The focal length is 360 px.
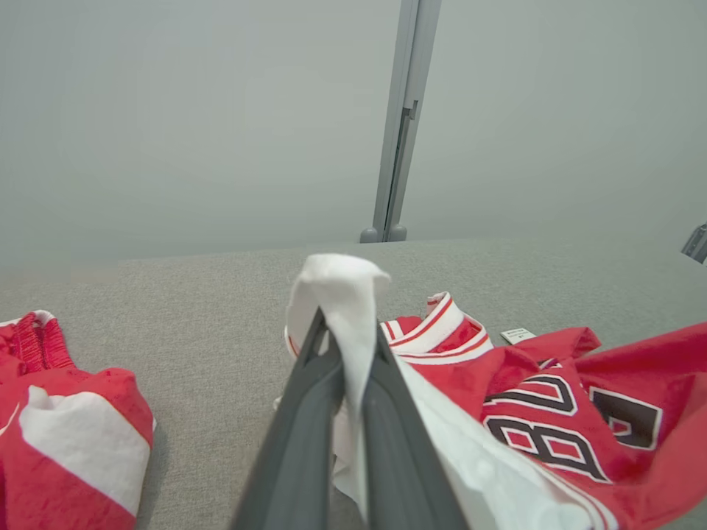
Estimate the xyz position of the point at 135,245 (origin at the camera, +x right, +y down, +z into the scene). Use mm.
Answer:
(-412, -37, 676)

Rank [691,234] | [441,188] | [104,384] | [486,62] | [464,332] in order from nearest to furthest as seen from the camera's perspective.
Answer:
[104,384]
[464,332]
[486,62]
[441,188]
[691,234]

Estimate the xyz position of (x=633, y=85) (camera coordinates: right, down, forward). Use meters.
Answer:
(0.583, -0.374, 0.736)

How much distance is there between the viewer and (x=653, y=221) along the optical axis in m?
0.96

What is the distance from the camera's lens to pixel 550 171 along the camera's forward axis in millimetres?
814

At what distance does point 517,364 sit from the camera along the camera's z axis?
9.33 inches

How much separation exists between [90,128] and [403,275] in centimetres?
54.1

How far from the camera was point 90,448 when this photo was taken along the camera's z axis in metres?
0.17

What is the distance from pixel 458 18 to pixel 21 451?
29.72 inches

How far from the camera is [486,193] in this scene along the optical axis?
2.666 ft

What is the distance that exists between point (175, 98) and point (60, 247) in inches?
13.89

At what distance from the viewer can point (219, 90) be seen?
57.6 cm

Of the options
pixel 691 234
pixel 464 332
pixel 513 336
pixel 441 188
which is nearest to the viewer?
pixel 464 332

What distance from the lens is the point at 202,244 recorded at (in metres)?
0.71

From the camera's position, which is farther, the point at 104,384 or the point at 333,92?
the point at 333,92

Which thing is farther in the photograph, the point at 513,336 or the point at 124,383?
the point at 513,336

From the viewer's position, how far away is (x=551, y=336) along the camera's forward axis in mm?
291

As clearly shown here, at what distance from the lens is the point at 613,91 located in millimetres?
736

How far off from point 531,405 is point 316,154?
57.3 cm

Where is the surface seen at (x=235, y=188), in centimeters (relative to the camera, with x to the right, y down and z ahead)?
(-21.7, -14.1, 66.6)

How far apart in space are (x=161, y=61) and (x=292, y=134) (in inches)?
8.65

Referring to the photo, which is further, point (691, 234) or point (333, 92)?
point (691, 234)

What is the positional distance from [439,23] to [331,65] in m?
0.20
